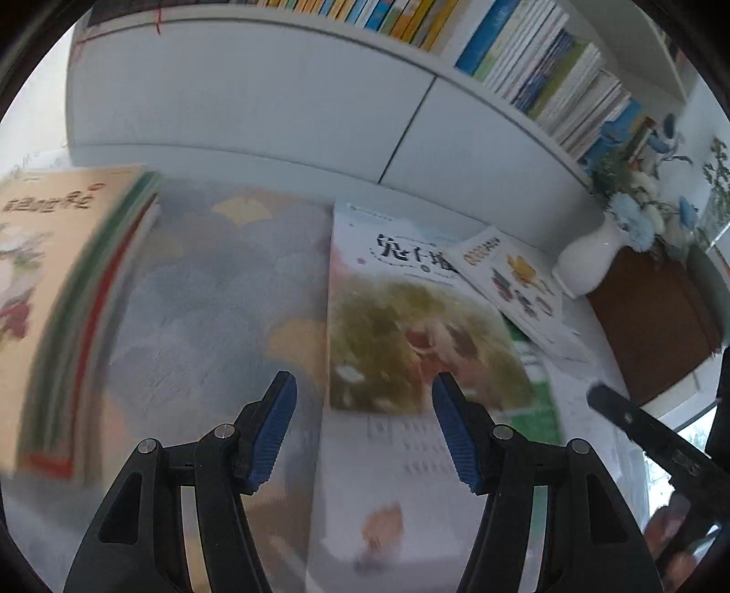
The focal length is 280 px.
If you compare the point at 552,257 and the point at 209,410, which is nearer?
the point at 209,410

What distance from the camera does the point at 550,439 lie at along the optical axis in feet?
0.582

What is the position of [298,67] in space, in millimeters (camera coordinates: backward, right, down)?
(-213, -69, -251)

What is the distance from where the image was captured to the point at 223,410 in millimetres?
119

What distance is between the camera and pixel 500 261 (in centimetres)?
32.7

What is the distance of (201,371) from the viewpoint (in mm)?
126

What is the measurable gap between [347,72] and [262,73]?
0.093 metres

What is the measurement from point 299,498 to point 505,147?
1.423 ft

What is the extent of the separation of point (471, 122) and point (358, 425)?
35.6 cm

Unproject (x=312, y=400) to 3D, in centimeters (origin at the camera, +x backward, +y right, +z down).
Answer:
(-14.1, -2.7, 5.2)

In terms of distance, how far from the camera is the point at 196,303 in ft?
0.486

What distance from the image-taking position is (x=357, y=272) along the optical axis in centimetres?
21.1

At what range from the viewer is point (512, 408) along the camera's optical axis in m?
0.179

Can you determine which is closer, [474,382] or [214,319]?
[214,319]

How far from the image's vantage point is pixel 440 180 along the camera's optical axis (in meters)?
0.355

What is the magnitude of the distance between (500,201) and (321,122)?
29.3 cm

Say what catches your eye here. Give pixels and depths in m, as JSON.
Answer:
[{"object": "patterned tablecloth", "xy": [219, 292], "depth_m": 0.159}, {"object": "white-covered book", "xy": [393, 493], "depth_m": 0.121}]

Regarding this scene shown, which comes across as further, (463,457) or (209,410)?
(209,410)
